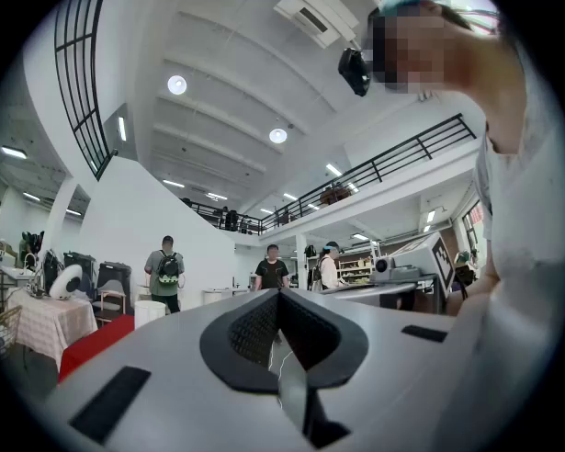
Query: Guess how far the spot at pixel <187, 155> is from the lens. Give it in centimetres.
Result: 440.1 centimetres.
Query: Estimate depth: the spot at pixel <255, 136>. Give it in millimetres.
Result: 4115 millimetres.
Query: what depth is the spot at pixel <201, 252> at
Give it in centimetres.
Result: 294.8 centimetres.
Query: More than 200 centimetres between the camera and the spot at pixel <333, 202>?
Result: Yes.
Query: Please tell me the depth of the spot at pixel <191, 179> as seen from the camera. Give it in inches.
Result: 216.2 inches.
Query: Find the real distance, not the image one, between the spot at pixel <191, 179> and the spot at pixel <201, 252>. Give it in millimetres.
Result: 4386 millimetres.
